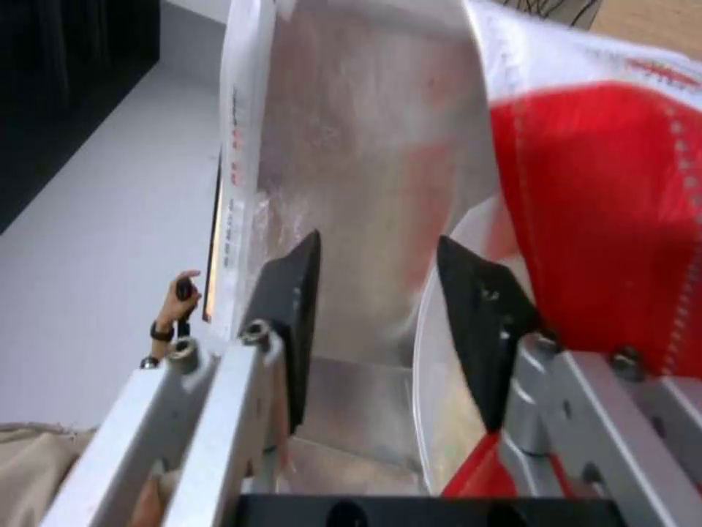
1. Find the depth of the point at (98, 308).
3.06 m
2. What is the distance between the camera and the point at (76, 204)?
3.58 m
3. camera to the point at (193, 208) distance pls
4.08 m
